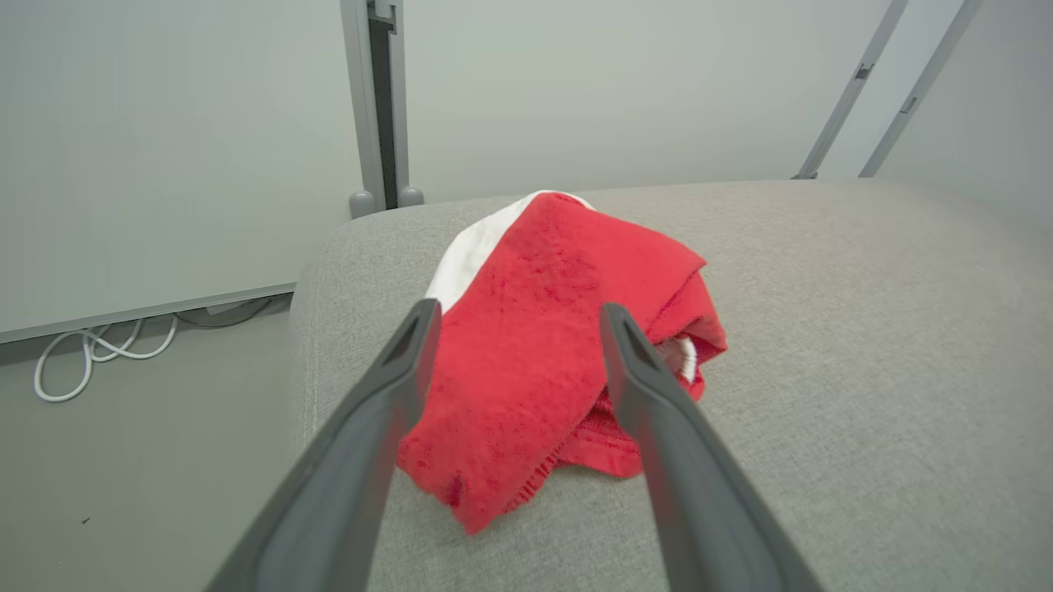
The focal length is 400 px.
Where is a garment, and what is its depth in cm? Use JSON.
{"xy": [549, 260], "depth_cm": 18.4}
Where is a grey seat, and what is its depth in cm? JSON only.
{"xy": [879, 397], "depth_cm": 25.7}
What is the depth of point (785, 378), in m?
0.258
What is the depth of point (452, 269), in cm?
21.4
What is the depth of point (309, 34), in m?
0.495
